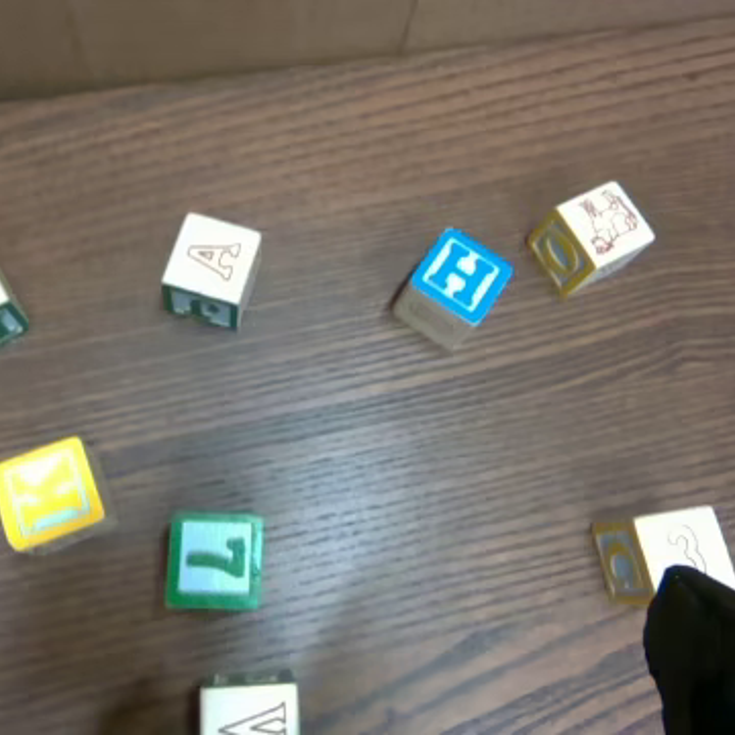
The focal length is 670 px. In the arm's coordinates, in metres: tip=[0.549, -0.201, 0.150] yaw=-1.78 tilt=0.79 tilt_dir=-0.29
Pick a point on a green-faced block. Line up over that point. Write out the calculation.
Green-faced block: pixel (215, 550)
Spot straight below the gripper: (252, 599)
Gap right in the image: about -0.012 m
Gap up in the image: about 0.015 m
Image right, in the arm's axes = (cos(yaw), sin(yaw)) = (cos(-1.78), sin(-1.78)) = (-0.208, -0.978)
Image up, in the arm's axes = (-sin(yaw), cos(yaw)) = (0.978, -0.208)
Move = gap right * image right + gap up * image up = -0.012 * (-0.208, -0.978) + 0.015 * (0.978, -0.208) = (0.017, 0.009) m
Target = tip + move = (0.549, -0.201) + (0.017, 0.009) = (0.566, -0.192) m
Distance to move = sqrt(0.017^2 + 0.009^2) = 0.019 m
Already lined up (within 0.02 m)? 0.019 < 0.02, so yes
